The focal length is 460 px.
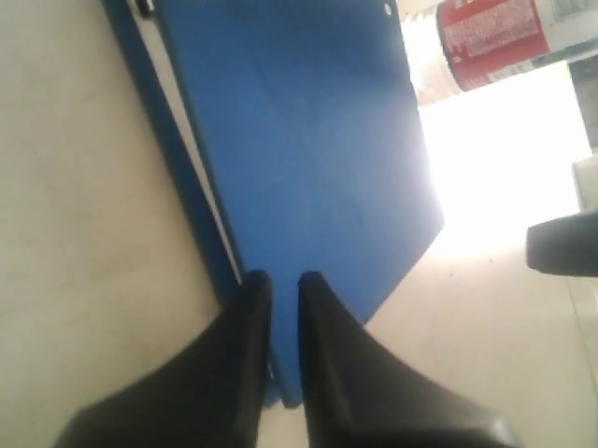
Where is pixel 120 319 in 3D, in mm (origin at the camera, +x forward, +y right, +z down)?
(124, -47, 31)

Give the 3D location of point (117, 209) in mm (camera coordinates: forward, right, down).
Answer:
(130, -51, 2)

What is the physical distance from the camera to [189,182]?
0.495 feet

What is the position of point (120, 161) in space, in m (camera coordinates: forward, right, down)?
(0.134, -0.051, -0.012)

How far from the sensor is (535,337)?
47.5cm

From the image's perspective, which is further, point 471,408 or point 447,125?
point 447,125

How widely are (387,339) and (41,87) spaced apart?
189 mm

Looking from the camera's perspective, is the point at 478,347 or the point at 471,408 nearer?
the point at 471,408

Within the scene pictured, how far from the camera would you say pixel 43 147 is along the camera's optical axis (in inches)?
4.64

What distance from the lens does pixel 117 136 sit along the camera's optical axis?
0.135 metres

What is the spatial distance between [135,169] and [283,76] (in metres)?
0.060

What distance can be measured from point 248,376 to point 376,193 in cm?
15.0

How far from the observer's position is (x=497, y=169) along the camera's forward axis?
0.509m

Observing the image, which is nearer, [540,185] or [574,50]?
[574,50]

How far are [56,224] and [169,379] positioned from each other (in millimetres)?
69

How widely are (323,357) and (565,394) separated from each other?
0.574 metres

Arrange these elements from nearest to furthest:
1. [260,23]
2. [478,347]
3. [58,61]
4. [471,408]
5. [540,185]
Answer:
[471,408] < [58,61] < [260,23] < [478,347] < [540,185]

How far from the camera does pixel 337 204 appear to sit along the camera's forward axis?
0.590 feet

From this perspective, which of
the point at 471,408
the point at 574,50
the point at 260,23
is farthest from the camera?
the point at 574,50

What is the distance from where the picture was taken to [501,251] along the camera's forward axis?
44.6cm

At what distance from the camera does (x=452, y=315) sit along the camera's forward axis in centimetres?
31.2

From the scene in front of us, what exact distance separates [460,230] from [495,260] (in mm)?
87

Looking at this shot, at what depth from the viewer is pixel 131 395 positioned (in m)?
0.061
